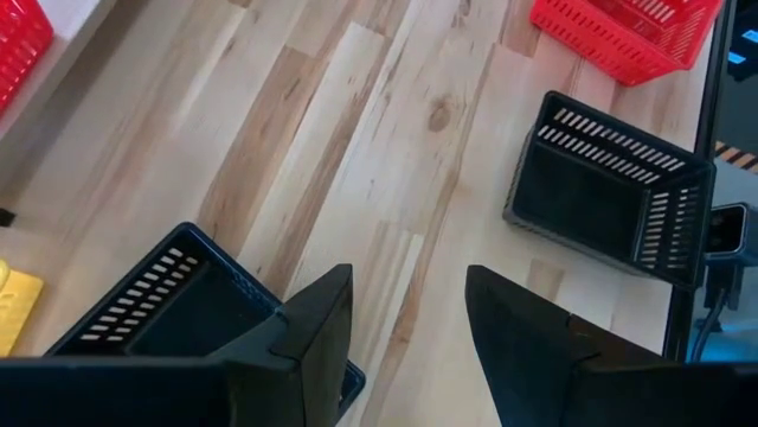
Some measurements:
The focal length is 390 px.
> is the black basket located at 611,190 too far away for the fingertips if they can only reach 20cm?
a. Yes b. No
a. Yes
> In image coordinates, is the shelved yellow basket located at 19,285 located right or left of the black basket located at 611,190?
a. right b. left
b. left
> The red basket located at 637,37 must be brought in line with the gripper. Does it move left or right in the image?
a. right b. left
b. left
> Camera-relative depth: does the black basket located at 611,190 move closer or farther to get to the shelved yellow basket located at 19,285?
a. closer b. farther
a. closer
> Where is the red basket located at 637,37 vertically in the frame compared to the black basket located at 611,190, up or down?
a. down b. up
b. up
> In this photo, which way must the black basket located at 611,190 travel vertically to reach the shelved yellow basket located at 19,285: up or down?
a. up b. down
b. down
